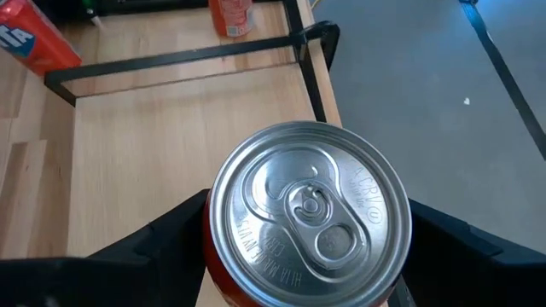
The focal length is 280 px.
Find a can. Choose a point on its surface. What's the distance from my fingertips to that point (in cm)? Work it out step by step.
Where the fingertips would meet: pixel (304, 200), depth ~ 10.9 cm
Can: pixel (32, 41), depth ~ 34.1 cm
Forward = object depth - fingertip depth = 34.1 - 10.9 = 23.2 cm
Right of the fingertips ~ -31.5 cm
Down from the fingertips ~ -15.8 cm
Distance = sqrt(forward**2 + right**2 + down**2) = sqrt(23.2**2 + (-31.5)**2 + (-15.8)**2) = 42.2 cm
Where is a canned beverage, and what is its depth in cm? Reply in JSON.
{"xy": [308, 224], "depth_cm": 7.0}
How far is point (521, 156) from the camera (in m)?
1.305
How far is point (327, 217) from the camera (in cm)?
7.2
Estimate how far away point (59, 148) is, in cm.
37.0
